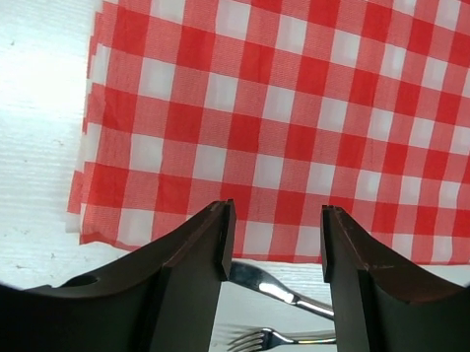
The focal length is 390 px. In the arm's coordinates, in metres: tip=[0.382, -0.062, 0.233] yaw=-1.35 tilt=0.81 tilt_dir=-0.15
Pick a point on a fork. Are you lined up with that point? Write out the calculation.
Fork: at (265, 338)
Where the gripper would land if lowered straight down: (202, 156)
Offset right in the picture ≈ 0.062 m
Offset up in the picture ≈ -0.198 m
Picture right, in the arm's axes = (cos(yaw), sin(yaw)) = (cos(-1.35), sin(-1.35)) = (0.219, -0.976)
Picture up, in the arm's axes = (-sin(yaw), cos(yaw)) = (0.976, 0.219)
Move = offset right * picture right + offset up * picture up = 0.062 * (0.219, -0.976) + (-0.198) * (0.976, 0.219) = (-0.180, -0.104) m
Goal = tip + move = (0.382, -0.062) + (-0.180, -0.104) = (0.202, -0.166) m
Distance to move = sqrt((-0.180)^2 + (-0.104)^2) = 0.208 m
Lined up (within 0.02 m)? 0.208 >= 0.02, so no
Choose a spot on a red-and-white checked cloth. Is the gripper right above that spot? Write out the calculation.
Red-and-white checked cloth: at (372, 72)
Where the gripper would land if lowered straight down: (202, 156)
Offset right in the picture ≈ 0.168 m
Offset up in the picture ≈ 0.078 m
Picture right, in the arm's axes = (cos(yaw), sin(yaw)) = (cos(-1.35), sin(-1.35)) = (0.219, -0.976)
Picture up, in the arm's axes = (-sin(yaw), cos(yaw)) = (0.976, 0.219)
Move = offset right * picture right + offset up * picture up = 0.168 * (0.219, -0.976) + 0.078 * (0.976, 0.219) = (0.113, -0.147) m
Goal = tip + move = (0.382, -0.062) + (0.113, -0.147) = (0.495, -0.209) m
Distance to move = sqrt(0.113^2 + (-0.147)^2) = 0.185 m
Lined up (within 0.02 m)? 0.185 >= 0.02, so no
